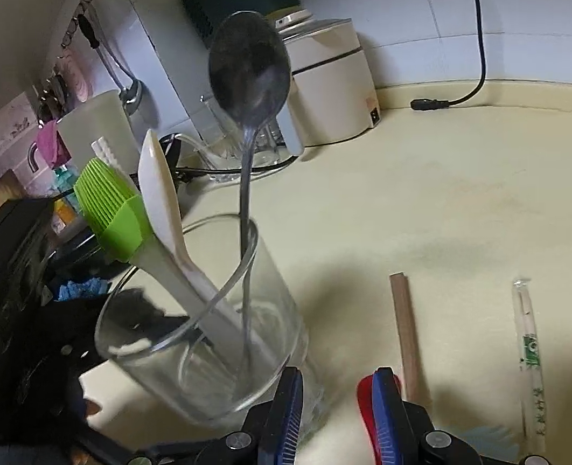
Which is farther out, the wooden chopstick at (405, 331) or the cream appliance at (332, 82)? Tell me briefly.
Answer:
the cream appliance
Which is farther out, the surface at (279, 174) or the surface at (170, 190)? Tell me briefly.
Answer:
the surface at (279, 174)
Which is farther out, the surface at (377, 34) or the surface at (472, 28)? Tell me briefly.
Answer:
the surface at (377, 34)
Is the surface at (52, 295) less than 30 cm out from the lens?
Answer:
No.
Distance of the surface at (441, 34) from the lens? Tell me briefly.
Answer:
42.1 cm, roughly.
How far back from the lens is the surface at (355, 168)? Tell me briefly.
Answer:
Looks like 40.6 cm.
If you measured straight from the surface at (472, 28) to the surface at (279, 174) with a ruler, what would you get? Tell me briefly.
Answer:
Approximately 38.4 cm.
